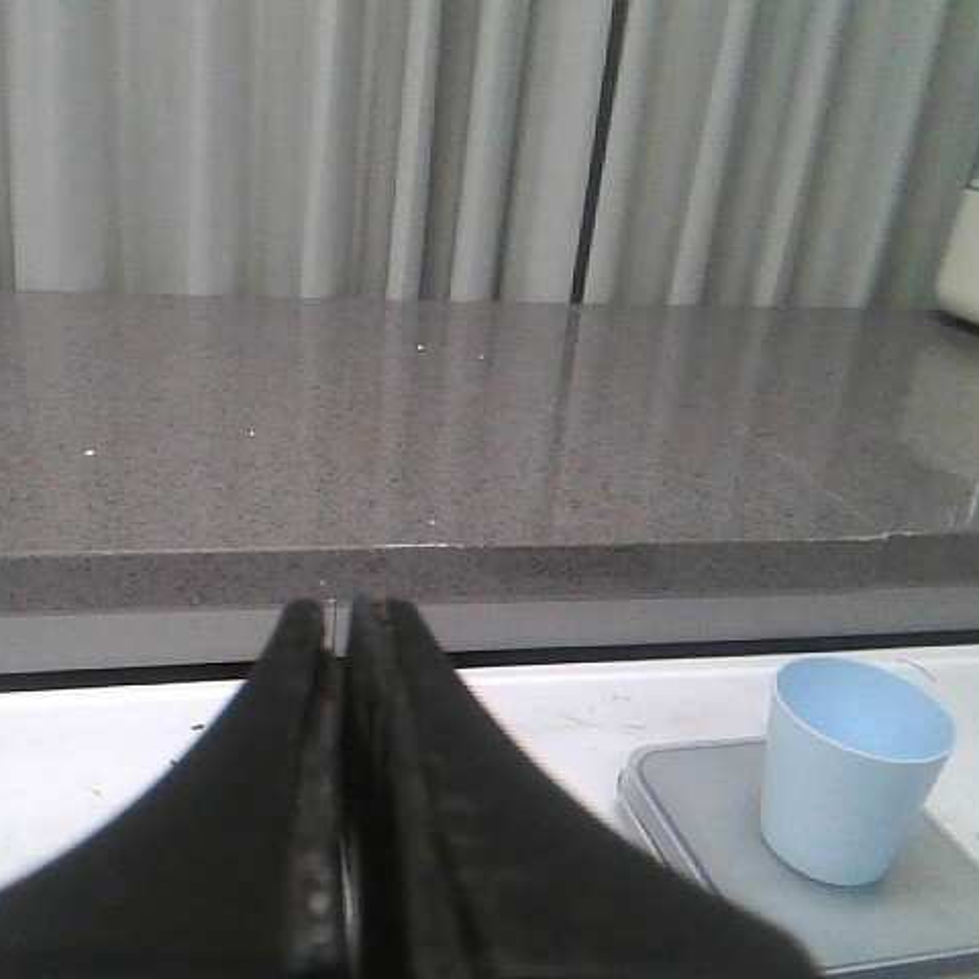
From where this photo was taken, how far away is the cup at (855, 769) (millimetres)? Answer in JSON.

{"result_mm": 429}

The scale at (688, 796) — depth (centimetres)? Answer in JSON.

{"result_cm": 51.2}

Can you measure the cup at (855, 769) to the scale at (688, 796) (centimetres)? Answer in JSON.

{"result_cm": 10.2}

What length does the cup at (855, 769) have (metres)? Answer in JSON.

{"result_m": 0.102}

